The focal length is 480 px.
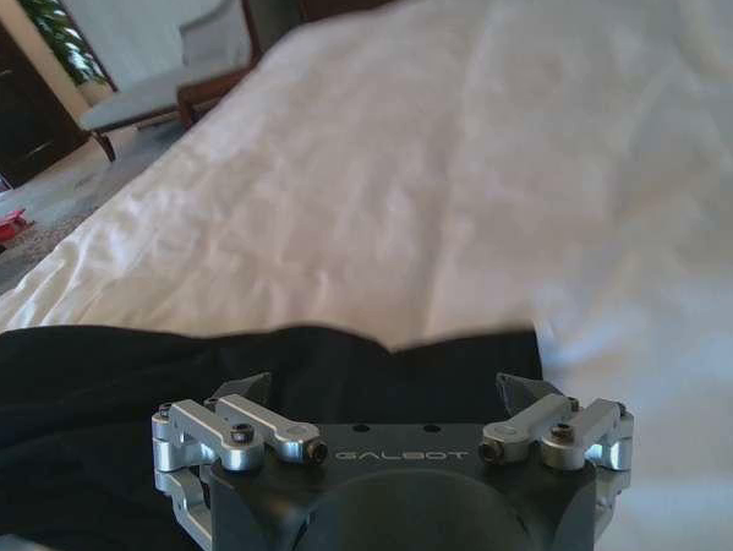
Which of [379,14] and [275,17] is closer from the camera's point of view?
[379,14]

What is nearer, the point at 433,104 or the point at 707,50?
the point at 707,50

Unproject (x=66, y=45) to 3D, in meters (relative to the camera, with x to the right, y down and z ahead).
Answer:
(-2.953, -2.263, 4.630)

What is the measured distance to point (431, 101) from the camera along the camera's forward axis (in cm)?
69.5

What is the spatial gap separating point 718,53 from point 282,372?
22.75 inches

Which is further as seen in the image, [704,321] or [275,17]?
[275,17]

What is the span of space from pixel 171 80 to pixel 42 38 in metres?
2.086

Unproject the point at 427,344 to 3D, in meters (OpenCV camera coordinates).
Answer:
(0.042, 0.048, 0.334)

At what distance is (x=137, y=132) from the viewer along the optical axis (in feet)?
13.722

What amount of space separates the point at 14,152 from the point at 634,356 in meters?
5.131

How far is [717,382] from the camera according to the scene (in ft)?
0.824

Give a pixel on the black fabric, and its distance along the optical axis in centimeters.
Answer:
(99, 404), 38.0 centimeters

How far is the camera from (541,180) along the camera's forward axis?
467 millimetres

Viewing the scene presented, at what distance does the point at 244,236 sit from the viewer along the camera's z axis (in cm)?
57.6

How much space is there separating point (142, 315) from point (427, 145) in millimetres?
384

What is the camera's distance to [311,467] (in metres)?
0.123

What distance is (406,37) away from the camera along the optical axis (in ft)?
3.323

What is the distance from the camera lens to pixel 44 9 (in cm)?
439.5
